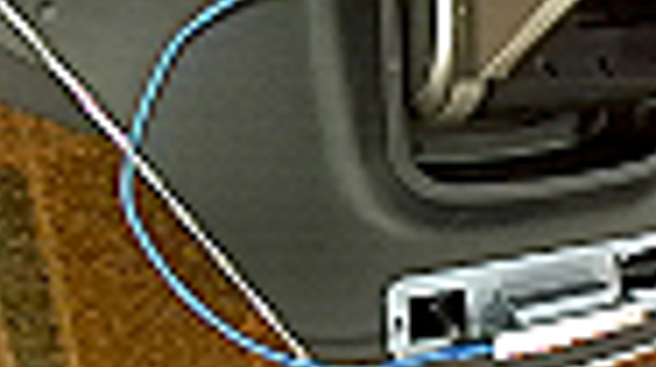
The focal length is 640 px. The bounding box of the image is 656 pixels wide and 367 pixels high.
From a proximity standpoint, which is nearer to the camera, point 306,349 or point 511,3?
point 511,3

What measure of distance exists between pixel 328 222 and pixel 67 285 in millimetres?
423

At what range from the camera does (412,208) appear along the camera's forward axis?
404 millimetres

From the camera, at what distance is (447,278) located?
41.2cm

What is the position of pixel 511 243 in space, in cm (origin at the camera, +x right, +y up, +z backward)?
(12.3, -4.1, -42.1)

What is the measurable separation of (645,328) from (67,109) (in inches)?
17.01

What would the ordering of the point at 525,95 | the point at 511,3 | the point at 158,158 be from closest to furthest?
the point at 511,3, the point at 525,95, the point at 158,158

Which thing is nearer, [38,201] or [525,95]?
[525,95]

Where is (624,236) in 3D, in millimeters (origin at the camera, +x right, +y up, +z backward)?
(213, -39, -438)

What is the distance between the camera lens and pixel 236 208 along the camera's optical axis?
385 mm

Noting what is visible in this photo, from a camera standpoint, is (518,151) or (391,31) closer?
(391,31)

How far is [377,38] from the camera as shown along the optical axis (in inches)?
14.56

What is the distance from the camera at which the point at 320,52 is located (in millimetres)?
379

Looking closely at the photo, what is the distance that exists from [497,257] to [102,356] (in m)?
0.487

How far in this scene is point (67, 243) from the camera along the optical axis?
0.706 metres

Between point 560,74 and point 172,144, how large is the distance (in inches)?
8.59

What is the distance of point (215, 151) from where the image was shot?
38.0 centimetres

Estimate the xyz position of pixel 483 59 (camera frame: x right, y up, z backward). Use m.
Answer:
(0.075, 0.060, -0.300)

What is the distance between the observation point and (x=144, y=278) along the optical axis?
727mm

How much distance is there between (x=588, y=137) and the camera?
470mm

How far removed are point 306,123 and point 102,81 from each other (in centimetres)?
11.2

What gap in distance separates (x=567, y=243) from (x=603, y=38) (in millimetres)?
221

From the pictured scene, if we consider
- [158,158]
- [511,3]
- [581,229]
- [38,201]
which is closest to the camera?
[511,3]
